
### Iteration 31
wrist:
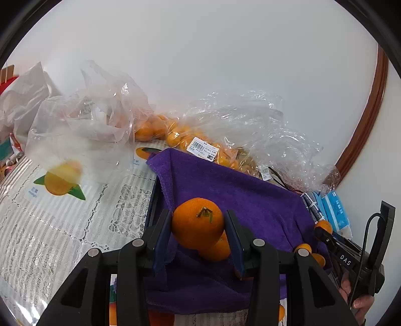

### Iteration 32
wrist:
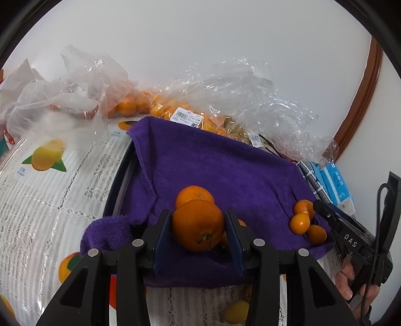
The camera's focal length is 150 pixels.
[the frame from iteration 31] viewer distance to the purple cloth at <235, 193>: 10.7 in
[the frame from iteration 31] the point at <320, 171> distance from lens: 19.0 in
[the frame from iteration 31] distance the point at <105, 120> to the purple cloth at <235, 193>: 9.7 in
